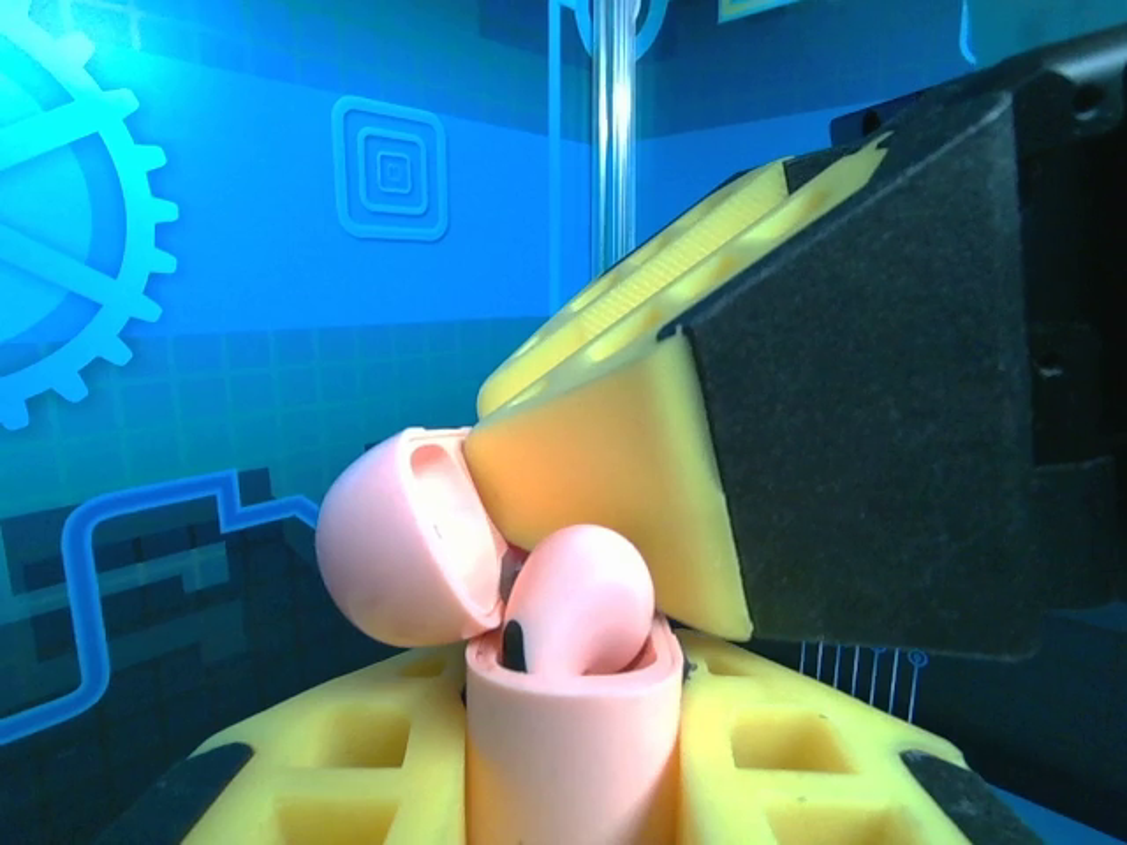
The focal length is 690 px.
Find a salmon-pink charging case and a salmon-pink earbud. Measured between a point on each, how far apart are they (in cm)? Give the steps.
Salmon-pink charging case: pixel (412, 550), depth ~ 7.4 cm
Salmon-pink earbud: pixel (581, 599), depth ~ 7.0 cm
Offset in the image plane ~ 1.9 cm
Depth offset = 7.4 - 7.0 = 0.4 cm
Distance = sqrt(offset in the image plane**2 + depth offset**2) = sqrt(1.9**2 + 0.4**2) = 1.9 cm
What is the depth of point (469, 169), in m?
0.661
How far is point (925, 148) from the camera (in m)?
0.062
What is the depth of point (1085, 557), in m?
0.079
